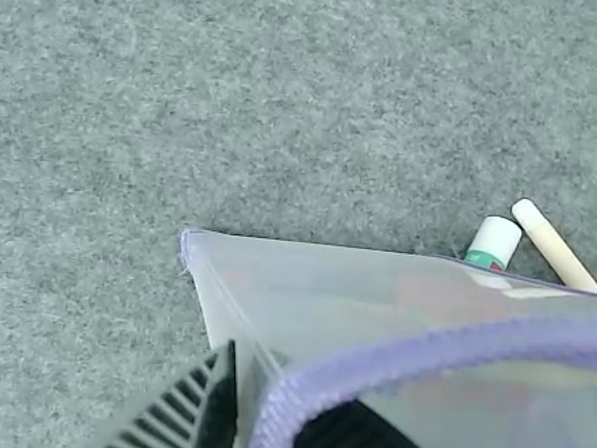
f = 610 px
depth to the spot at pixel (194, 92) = 32.0 cm
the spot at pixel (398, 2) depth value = 35.1 cm
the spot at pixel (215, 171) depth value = 31.0 cm
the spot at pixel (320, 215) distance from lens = 31.0 cm
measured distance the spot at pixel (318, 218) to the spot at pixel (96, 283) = 11.2 cm
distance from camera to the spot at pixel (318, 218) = 31.0 cm
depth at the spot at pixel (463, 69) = 34.5 cm
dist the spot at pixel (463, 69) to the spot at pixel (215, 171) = 14.8 cm
